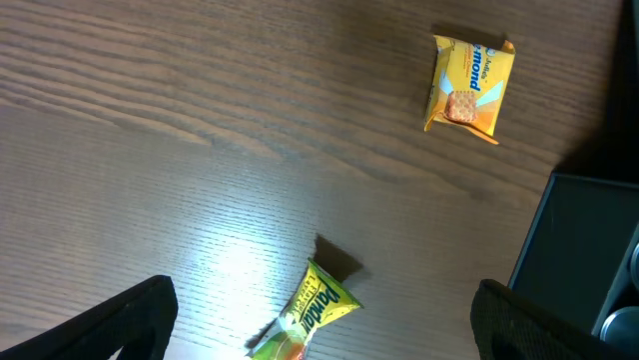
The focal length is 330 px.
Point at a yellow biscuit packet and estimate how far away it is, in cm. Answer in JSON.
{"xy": [473, 66], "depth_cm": 23.1}
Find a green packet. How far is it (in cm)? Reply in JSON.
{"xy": [322, 301], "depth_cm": 24.7}
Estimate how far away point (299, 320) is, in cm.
25.5
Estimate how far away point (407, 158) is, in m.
0.268
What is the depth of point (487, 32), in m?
0.254
